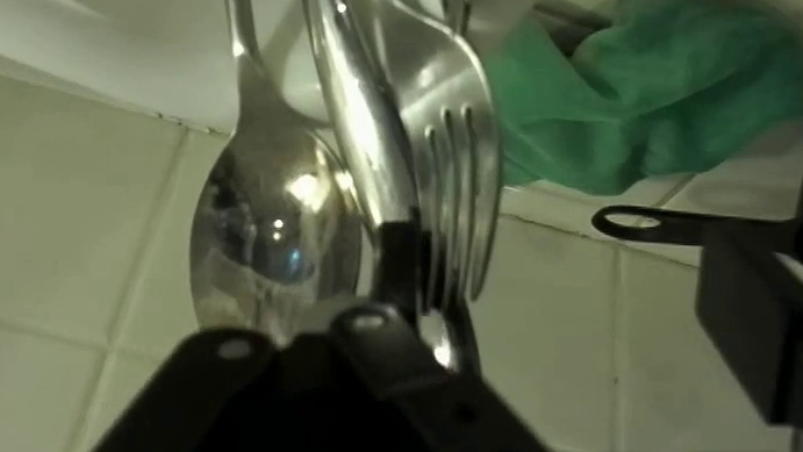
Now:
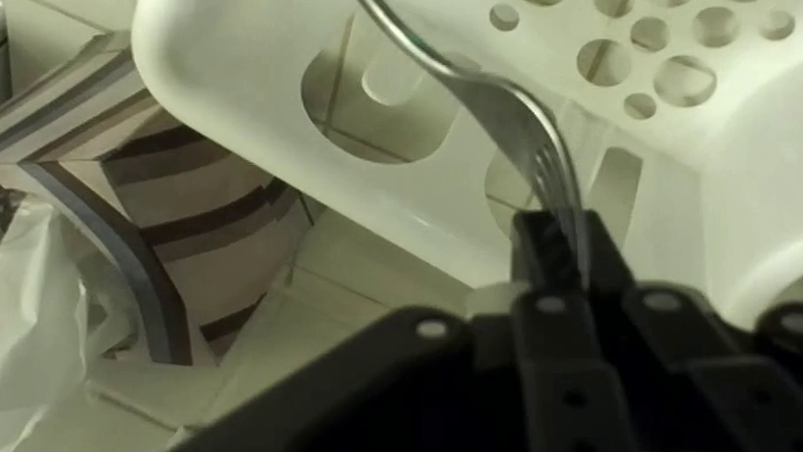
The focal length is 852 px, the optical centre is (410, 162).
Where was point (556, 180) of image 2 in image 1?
moved
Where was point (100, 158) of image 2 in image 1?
out of view
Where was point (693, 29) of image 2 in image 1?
out of view
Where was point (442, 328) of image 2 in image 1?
on the gripper
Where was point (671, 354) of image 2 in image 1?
on the gripper
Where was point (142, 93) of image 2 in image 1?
out of view
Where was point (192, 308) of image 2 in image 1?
out of view
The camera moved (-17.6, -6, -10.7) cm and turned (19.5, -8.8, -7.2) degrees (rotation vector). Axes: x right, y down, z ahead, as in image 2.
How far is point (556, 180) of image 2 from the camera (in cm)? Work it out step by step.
Same point in image 1: it moved, so can't triangulate
Depth ~ 16.2 cm
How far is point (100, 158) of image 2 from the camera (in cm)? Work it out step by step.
Same point in image 1: out of view, so can't triangulate
Depth ~ 31.9 cm
